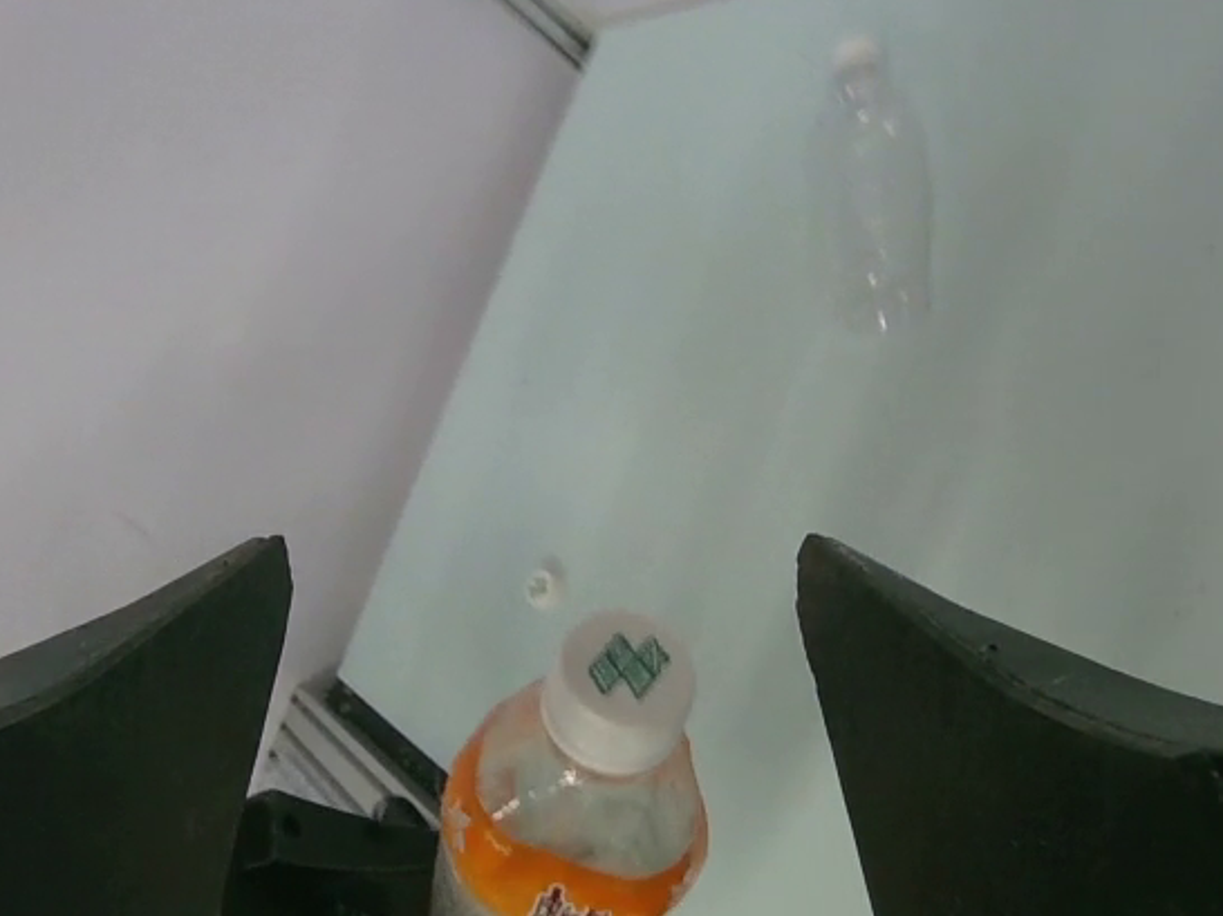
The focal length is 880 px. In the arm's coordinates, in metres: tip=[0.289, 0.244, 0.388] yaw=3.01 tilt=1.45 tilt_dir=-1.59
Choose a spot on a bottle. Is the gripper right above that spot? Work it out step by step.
Bottle: at (574, 814)
Spot straight below the gripper: (1137, 798)
Gap right in the picture ~ -0.039 m
Gap up in the picture ~ -0.031 m
Picture right, in the arm's axes = (cos(yaw), sin(yaw)) = (cos(3.01), sin(3.01)) = (-0.991, 0.131)
Picture up, in the arm's axes = (-sin(yaw), cos(yaw)) = (-0.131, -0.991)
Move = gap right * picture right + gap up * picture up = -0.039 * (-0.991, 0.131) + (-0.031) * (-0.131, -0.991) = (0.043, 0.026) m
New position = tip + move = (0.289, 0.244) + (0.043, 0.026) = (0.332, 0.270) m
Distance to move = sqrt(0.043**2 + 0.026**2) = 0.050 m
Lined up (within 0.02 m)? 0.050 >= 0.02, so no
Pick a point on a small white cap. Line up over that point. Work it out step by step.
Small white cap: at (619, 690)
Spot straight below the gripper: (1137, 798)
Gap right in the picture ~ -0.016 m
Gap up in the picture ~ -0.012 m, after correcting for the viewing angle (in raw pixels, the point is above the landing spot)
Picture right, in the arm's axes = (cos(yaw), sin(yaw)) = (cos(3.01), sin(3.01)) = (-0.991, 0.131)
Picture up, in the arm's axes = (-sin(yaw), cos(yaw)) = (-0.131, -0.991)
Move = gap right * picture right + gap up * picture up = -0.016 * (-0.991, 0.131) + (-0.012) * (-0.131, -0.991) = (0.017, 0.010) m
New position = tip + move = (0.289, 0.244) + (0.017, 0.010) = (0.306, 0.254) m
Distance to move = sqrt(0.017**2 + 0.010**2) = 0.01972 m
Lined up already (within 0.02 m)? 0.01972 < 0.02, so yes
